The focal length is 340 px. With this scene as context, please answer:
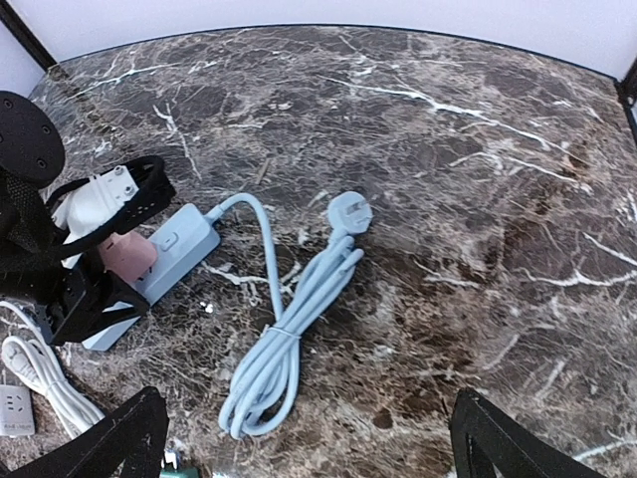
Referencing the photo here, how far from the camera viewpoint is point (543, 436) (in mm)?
202

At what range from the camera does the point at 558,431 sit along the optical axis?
20.1 centimetres

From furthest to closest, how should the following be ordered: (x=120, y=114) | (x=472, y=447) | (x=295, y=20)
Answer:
1. (x=295, y=20)
2. (x=120, y=114)
3. (x=472, y=447)

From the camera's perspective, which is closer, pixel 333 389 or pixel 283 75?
pixel 333 389

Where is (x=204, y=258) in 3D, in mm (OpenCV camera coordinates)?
(-99, 17, 311)

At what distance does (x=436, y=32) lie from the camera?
1.360 feet

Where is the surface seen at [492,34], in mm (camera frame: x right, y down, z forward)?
(265, -298, 384)

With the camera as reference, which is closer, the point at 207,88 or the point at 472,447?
the point at 472,447

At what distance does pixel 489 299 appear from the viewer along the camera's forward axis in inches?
10.08

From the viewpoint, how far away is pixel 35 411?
273 millimetres

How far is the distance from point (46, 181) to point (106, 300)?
118mm

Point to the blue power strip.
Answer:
[174, 244]

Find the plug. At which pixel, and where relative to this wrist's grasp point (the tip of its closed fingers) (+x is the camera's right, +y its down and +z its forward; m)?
[348,211], offset (0.032, -0.075, 0.186)

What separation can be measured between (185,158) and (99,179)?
16.5 centimetres

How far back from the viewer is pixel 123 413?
0.239ft

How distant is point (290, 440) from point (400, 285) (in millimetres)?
156

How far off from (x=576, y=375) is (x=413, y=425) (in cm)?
15.3

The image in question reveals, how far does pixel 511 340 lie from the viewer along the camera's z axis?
240 mm

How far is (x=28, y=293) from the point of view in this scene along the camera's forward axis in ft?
0.564
